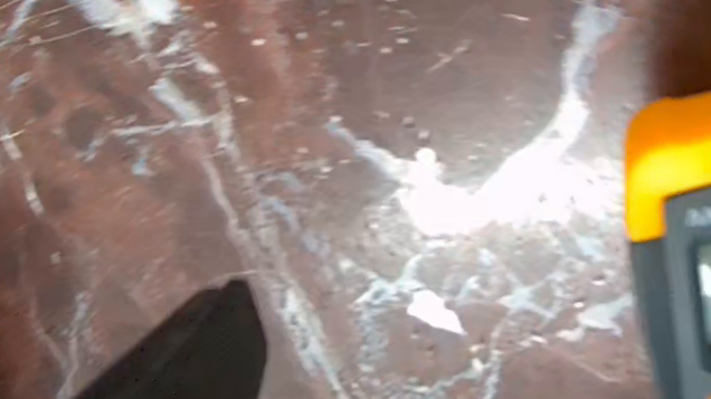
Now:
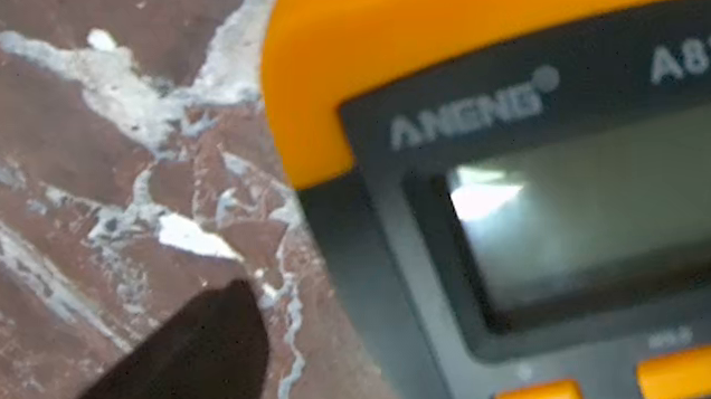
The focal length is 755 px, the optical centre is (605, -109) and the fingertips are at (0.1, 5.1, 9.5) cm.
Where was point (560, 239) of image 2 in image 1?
out of view
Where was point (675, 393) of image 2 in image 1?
out of view
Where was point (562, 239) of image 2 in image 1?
out of view
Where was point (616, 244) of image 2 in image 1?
out of view
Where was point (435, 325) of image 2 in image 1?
[684, 342]
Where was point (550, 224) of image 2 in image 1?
out of view
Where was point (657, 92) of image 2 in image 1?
out of view
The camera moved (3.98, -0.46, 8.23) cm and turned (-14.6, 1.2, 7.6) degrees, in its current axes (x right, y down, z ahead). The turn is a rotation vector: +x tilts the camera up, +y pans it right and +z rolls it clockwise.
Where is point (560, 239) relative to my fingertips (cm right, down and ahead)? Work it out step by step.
Same point in image 1: out of view, so can't triangulate
Estimated depth ~ 8.3 cm
Right of the camera ~ -0.5 cm
Down from the camera ~ 3.6 cm
Offset = (right, down, depth) - fingertips = (-0.5, 3.6, 8.3) - (0.1, 5.1, 9.5) = (-0.6, -1.5, -1.2) cm
Would the fingertips close on that exact spot? no
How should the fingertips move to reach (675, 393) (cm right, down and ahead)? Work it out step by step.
Same point in image 1: out of view, so can't triangulate
Estimated depth ~ 8.7 cm
Right of the camera ~ 0.8 cm
Down from the camera ~ 5.4 cm
Offset = (right, down, depth) - fingertips = (0.8, 5.4, 8.7) - (0.1, 5.1, 9.5) = (0.7, 0.3, -0.8) cm
Would the fingertips close on that exact spot? yes
